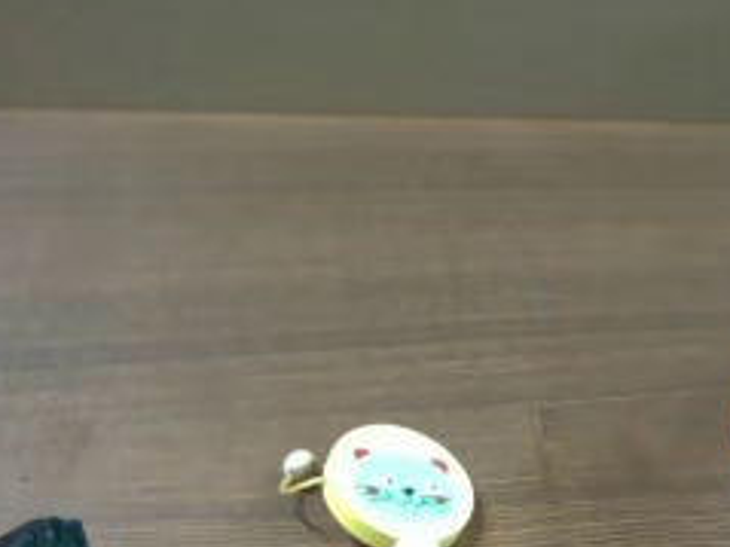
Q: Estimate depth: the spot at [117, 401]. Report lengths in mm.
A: Approximately 397 mm
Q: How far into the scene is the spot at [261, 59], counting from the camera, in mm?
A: Approximately 607 mm
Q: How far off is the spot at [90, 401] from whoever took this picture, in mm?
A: Approximately 397 mm
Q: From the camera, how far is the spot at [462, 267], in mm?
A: Approximately 475 mm
